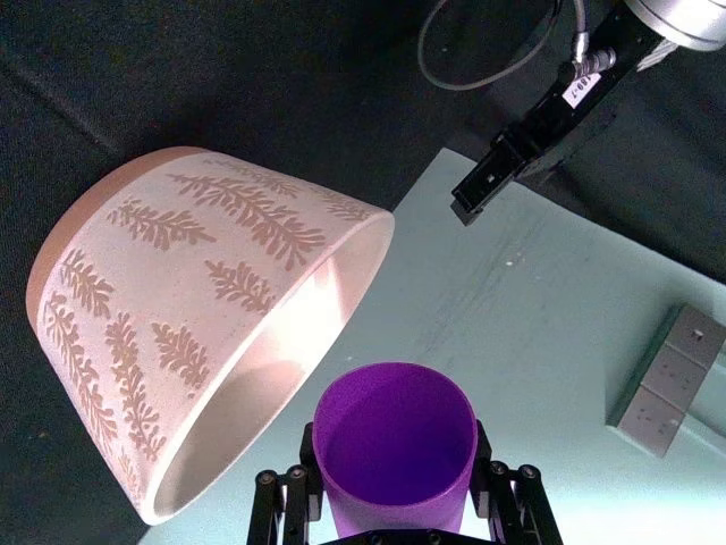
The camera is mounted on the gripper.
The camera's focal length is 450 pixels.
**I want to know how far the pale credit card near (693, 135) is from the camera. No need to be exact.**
can't see any pale credit card

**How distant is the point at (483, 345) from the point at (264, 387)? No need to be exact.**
0.65 m

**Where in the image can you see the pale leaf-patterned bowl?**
(193, 299)

